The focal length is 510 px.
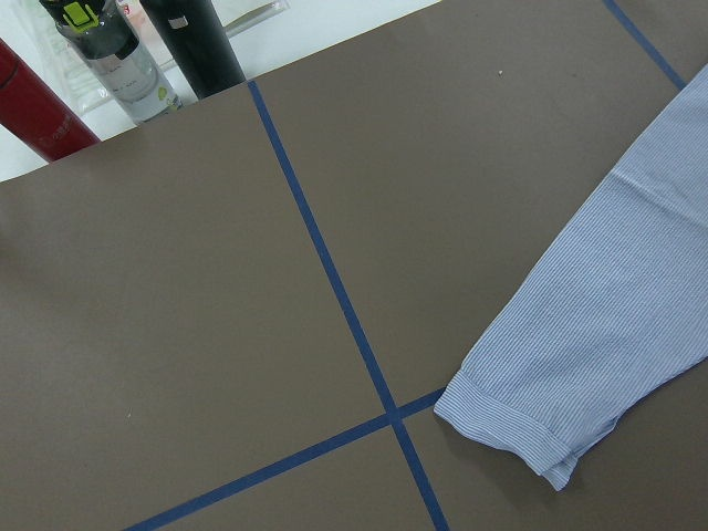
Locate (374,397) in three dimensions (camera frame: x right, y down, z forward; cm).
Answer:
(1.7, 11.2, 44.6)

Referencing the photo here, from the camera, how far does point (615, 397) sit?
0.420 meters

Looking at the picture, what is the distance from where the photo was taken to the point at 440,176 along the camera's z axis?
514mm

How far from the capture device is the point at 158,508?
433 mm

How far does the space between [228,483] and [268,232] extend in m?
0.232

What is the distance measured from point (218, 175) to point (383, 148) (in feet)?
0.577

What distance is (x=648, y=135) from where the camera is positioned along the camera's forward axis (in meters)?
0.503

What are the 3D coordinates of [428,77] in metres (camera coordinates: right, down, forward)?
(0.080, -0.207, 0.558)

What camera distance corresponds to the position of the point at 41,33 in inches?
30.89

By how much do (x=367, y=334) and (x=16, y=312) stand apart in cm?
35.5

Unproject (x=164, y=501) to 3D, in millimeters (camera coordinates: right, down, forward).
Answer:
(-161, 197, 434)

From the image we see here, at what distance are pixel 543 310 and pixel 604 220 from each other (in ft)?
0.353

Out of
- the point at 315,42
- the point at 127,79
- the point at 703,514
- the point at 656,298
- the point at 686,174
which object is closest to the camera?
the point at 703,514

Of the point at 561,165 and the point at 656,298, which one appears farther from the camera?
the point at 561,165

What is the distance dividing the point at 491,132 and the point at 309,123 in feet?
0.629

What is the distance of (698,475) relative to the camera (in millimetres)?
398

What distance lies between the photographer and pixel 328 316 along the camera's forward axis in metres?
0.475

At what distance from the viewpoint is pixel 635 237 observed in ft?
1.536

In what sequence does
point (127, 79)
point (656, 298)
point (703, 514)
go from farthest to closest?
point (127, 79)
point (656, 298)
point (703, 514)

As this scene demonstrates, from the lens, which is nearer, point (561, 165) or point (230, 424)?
point (230, 424)

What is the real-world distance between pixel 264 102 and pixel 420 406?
0.365m

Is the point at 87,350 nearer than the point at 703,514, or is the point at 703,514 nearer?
the point at 703,514

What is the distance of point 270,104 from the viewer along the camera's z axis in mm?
569
